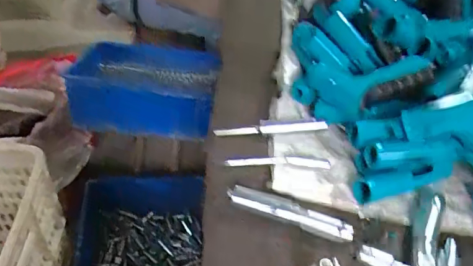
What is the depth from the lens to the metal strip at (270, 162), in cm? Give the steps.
Edges: (224, 160), (330, 163)
Physical span parallel to the image plane ≈ 12.3 cm
Span in pixels = √((330 - 224)² + (163 - 160)²) = 106 px
Focal length ≈ 420 px
Depth = focal length · physical span / span in pixels = 420 · 12.3 / 106 = 48.7 cm
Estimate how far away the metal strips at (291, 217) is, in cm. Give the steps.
Edges: (228, 190), (354, 236)
Physical span parallel to the image plane ≈ 13.7 cm
Span in pixels = √((354 - 228)² + (236 - 190)²) = 134 px
Depth = focal length · physical span / span in pixels = 420 · 13.7 / 134 = 42.9 cm
